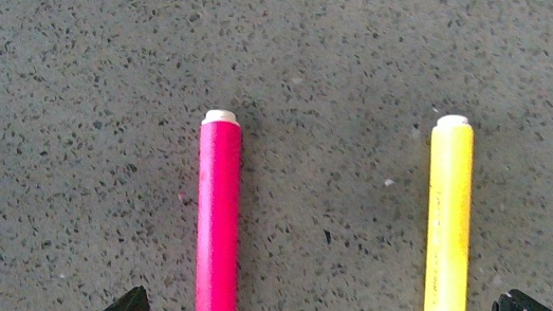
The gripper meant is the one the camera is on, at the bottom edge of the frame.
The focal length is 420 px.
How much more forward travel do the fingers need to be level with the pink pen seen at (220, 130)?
Roughly 3.0 inches.
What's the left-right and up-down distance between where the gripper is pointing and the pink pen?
Translate 1.2 inches left and 0.6 inches up.
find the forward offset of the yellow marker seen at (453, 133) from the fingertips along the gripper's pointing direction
3.0 inches along the approach axis.
